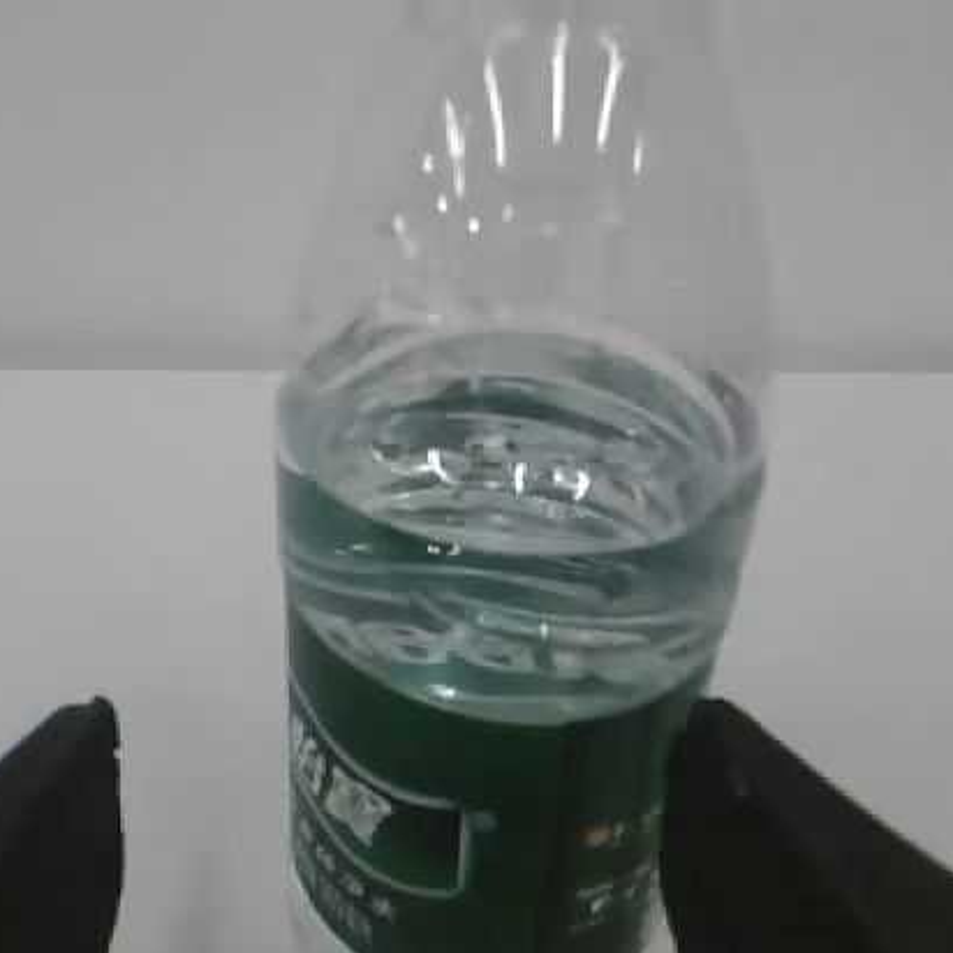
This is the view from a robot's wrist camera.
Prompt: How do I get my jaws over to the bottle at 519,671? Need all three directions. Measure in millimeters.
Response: 15 millimetres to the right, 4 millimetres up and 9 millimetres forward.

